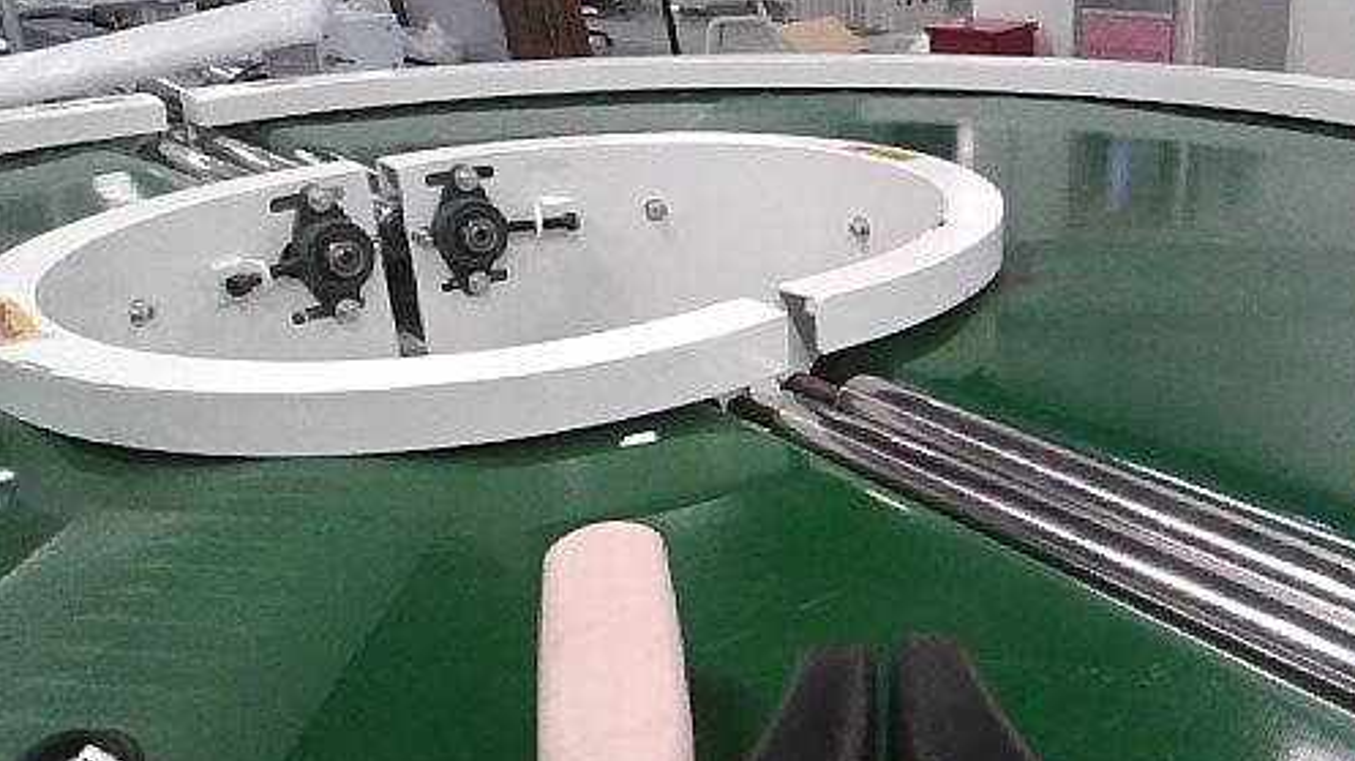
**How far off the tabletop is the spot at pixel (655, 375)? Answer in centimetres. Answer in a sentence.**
It's 2.5 cm up.

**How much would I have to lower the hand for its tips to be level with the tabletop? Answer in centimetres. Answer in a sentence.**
The drop is 18.0 cm.

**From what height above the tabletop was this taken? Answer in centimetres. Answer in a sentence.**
It's 25.3 cm up.

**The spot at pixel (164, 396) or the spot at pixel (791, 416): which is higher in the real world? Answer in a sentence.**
The spot at pixel (164, 396) is higher.

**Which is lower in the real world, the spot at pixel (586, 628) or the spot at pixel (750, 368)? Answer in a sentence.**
It's the spot at pixel (750, 368).

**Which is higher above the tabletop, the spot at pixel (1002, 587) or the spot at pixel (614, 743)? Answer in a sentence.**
It's the spot at pixel (614, 743).

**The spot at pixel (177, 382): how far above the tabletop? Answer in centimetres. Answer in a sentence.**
Its height is 3.8 cm.

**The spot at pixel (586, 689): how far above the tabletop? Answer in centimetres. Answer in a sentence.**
It's 5.8 cm up.

